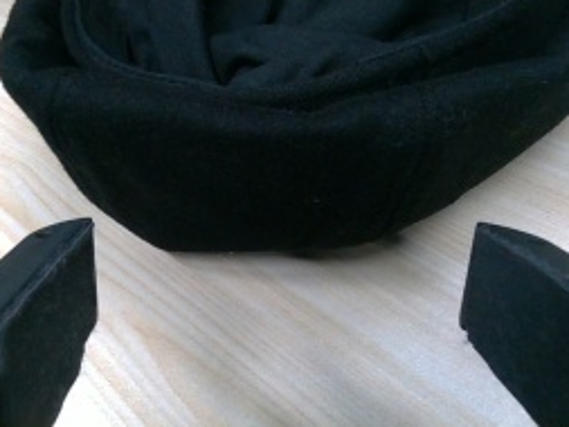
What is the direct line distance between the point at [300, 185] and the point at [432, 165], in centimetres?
3.4 centimetres
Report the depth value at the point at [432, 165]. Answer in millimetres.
128 millimetres
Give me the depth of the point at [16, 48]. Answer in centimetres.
14.4 centimetres
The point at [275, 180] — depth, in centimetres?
12.6 centimetres
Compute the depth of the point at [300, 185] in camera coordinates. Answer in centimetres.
12.7 centimetres
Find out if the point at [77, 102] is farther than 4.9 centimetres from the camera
Yes
